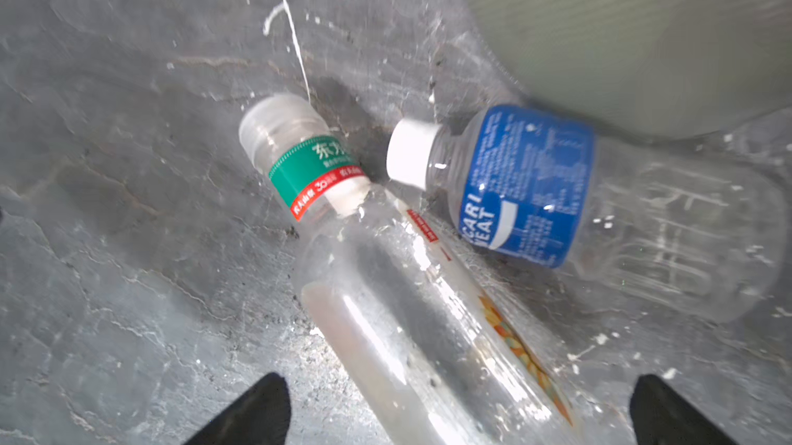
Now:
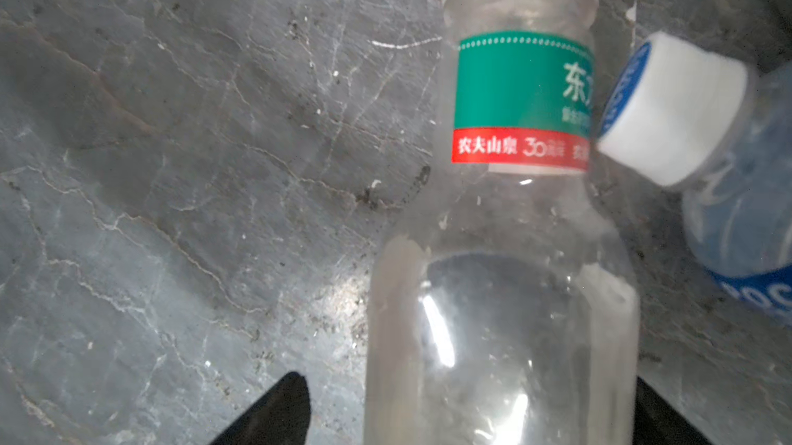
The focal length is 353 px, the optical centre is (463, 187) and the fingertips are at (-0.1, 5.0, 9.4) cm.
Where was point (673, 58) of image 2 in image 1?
[407, 126]
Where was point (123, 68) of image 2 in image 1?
[139, 178]
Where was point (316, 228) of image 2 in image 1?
[263, 256]
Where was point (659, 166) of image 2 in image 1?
[417, 180]
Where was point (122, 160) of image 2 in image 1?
[139, 235]
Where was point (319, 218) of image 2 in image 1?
[264, 250]
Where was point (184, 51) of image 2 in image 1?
[177, 162]
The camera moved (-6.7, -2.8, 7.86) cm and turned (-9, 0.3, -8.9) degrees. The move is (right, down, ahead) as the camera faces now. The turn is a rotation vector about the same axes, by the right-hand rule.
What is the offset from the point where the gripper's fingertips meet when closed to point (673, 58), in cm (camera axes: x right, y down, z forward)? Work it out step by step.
Same point in image 1: (407, 126)
Lens distortion: small
With the camera's turn undone = (407, 126) rotated by (9, -0.3, 8.9) degrees = (418, 58)
Parallax in x = 418 - 673 = -255 px
Pixels from centre = 418 - 463 = -45 px
Depth = (focal length · move right - pixels from centre · move ahead) / parallax = (353 · (-6.7) - (-45) · 7.86) / (-255) = (-2365.1 - (-353.7)) / (-255) = -2011.4 / (-255) = 7.9 cm
Right of the camera ≈ 4.7 cm
Down from the camera ≈ -2.7 cm
Offset = (right, down, depth) - fingertips = (4.7, -2.7, 7.9) - (-0.1, 5.0, 9.4) = (4.8, -7.7, -1.5) cm
Between the fingers? no
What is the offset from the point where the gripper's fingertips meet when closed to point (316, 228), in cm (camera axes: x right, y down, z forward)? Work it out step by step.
Same point in image 1: (263, 256)
Lens distortion: small, but non-square pixels can throw off triangulation
Estimated depth ≈ 13.4 cm
Right of the camera = (x - centre x) · depth / focal length = (316 - 463) · 13.4 / 353 = -5.6 cm
Down from the camera = (y - centre y) · depth / focal length = (228 - 187) · 13.4 / 353 = 1.6 cm
Offset = (right, down, depth) - fingertips = (-5.6, 1.6, 13.4) - (-0.1, 5.0, 9.4) = (-5.5, -3.4, 4.0) cm
Between the fingers? no
